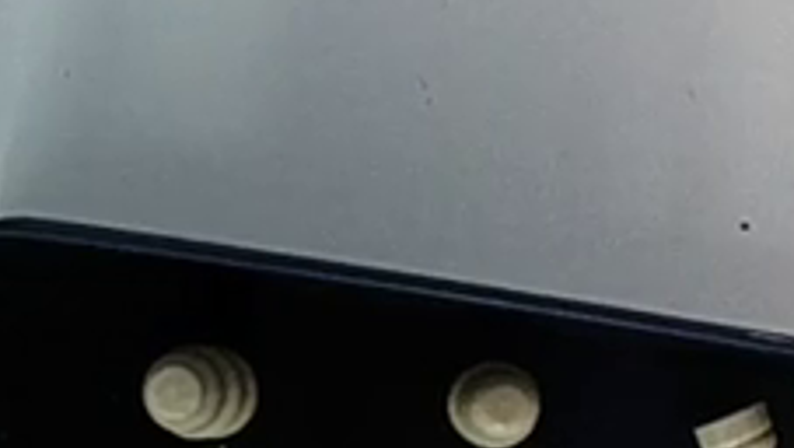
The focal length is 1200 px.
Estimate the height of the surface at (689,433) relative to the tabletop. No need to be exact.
0 mm

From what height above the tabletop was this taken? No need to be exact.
215 mm

